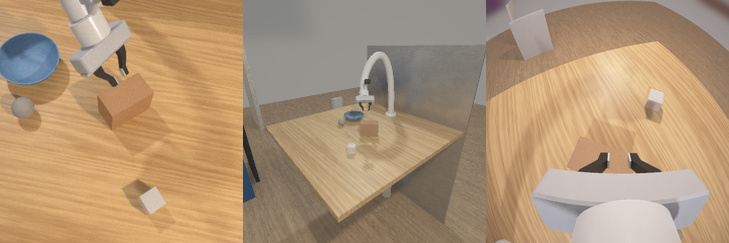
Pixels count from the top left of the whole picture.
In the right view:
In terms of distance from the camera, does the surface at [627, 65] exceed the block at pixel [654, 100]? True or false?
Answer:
true
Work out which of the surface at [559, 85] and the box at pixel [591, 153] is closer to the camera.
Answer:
the box at pixel [591, 153]
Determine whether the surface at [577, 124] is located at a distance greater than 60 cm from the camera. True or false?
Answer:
false
